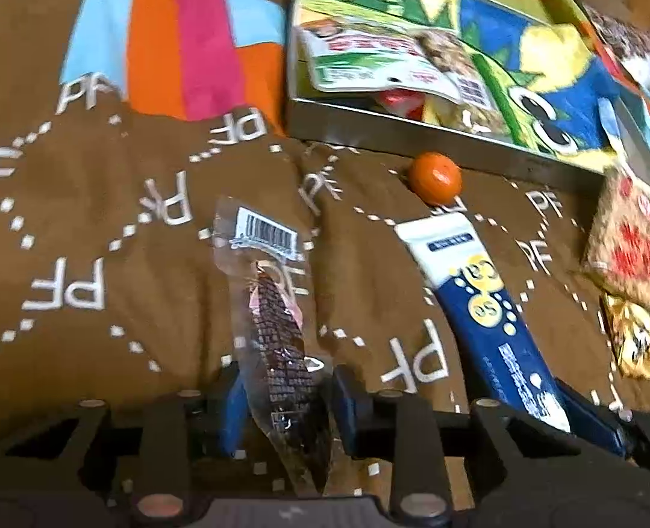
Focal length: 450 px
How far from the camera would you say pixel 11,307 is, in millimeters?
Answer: Roughly 127 mm
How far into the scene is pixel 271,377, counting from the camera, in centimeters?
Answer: Roughly 13.7 cm
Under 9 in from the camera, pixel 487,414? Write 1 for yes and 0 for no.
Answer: 1
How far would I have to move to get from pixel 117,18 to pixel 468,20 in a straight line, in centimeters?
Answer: Roughly 36.1 cm
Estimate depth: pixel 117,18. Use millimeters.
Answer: Roughly 251 mm
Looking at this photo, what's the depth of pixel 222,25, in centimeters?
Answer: Roughly 28.6 cm
